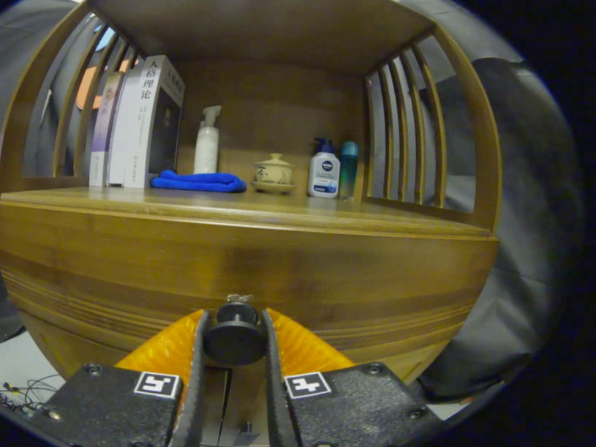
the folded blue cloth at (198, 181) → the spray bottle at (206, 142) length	5 inches
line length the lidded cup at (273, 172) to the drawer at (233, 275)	12 inches
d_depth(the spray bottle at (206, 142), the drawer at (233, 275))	10 inches
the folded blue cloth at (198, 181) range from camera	13 inches
